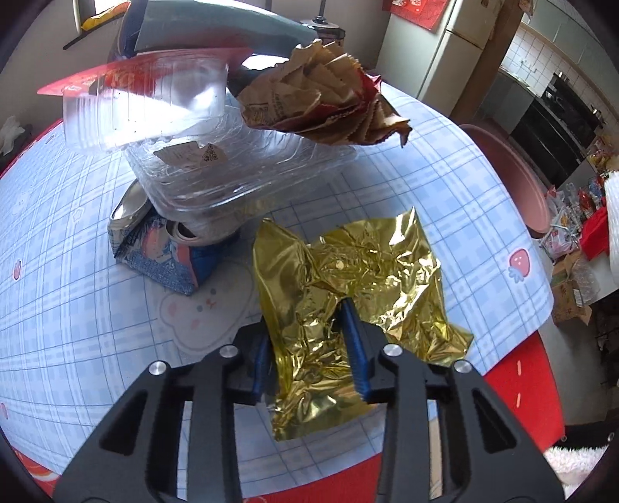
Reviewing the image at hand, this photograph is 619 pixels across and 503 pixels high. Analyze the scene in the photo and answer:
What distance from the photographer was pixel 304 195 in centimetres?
17.6

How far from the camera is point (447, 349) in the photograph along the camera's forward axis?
0.390 feet

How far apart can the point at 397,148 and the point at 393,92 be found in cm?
10.0

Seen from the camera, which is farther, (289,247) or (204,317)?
(204,317)

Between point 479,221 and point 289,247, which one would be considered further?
point 479,221

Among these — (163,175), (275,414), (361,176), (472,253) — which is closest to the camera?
(275,414)

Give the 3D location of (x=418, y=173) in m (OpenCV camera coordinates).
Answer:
(0.094, -0.065, 0.185)

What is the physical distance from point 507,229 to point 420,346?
0.416ft

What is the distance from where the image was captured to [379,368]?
71 mm

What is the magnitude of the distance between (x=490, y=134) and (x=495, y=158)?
55 millimetres

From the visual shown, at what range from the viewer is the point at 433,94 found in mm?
1126

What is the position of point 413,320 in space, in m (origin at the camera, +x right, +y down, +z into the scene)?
(0.060, 0.041, 0.124)

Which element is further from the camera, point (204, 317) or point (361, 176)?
point (361, 176)

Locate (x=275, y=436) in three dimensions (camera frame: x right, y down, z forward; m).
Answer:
(-0.016, 0.091, 0.088)

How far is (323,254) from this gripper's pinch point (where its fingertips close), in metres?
0.033

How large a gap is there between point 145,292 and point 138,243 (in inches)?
1.37

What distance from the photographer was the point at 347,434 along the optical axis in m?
0.105

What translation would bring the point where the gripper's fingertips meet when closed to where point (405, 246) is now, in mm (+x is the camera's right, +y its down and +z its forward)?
(60, -36, 11)

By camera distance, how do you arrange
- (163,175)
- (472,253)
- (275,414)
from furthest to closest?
(472,253), (163,175), (275,414)

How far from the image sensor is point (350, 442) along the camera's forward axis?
0.103 metres

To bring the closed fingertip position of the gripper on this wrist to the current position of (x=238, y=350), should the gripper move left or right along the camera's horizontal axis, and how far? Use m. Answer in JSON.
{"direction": "left", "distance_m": 0.024}

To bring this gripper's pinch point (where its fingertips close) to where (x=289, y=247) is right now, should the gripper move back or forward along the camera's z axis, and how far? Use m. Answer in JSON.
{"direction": "back", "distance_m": 0.023}

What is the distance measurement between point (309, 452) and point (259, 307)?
0.309 ft

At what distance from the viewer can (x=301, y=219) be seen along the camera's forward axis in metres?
0.168

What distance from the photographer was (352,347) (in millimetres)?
85

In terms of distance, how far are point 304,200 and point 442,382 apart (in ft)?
0.486

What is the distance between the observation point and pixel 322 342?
105 mm
